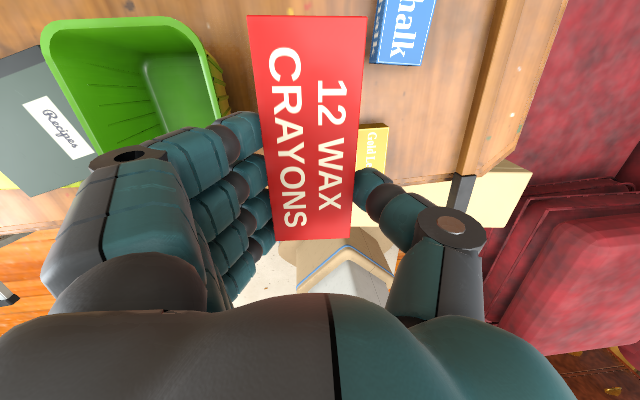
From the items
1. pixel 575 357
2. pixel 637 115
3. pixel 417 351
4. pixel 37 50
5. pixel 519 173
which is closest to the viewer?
pixel 417 351

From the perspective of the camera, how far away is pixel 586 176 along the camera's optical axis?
90.0cm

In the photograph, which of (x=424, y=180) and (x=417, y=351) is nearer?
(x=417, y=351)

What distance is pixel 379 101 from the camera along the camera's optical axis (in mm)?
343

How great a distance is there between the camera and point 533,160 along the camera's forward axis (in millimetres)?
842

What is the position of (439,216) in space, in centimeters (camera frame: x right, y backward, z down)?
(6.2, -11.9, 0.9)

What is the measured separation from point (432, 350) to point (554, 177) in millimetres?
1236

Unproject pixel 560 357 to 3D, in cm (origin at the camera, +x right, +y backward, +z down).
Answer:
(169.1, -160.2, 110.7)

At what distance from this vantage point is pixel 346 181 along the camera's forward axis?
0.156 m

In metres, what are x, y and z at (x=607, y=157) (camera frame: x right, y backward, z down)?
(1.090, -0.864, -0.161)

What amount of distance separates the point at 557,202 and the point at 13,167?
1252 millimetres

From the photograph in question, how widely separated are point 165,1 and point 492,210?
792 millimetres

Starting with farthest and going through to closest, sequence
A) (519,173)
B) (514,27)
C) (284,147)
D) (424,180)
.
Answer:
1. (519,173)
2. (424,180)
3. (514,27)
4. (284,147)

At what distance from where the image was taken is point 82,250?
4.7cm

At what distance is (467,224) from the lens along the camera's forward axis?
4.48 inches

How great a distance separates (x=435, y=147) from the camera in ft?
1.275

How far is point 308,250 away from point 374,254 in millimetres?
310

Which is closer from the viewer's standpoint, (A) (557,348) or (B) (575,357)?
(A) (557,348)

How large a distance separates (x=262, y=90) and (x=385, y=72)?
10.41 inches

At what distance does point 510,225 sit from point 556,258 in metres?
0.197

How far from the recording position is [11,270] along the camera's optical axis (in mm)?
1366

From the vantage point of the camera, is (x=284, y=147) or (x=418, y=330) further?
(x=284, y=147)

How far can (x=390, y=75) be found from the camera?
32.7 cm
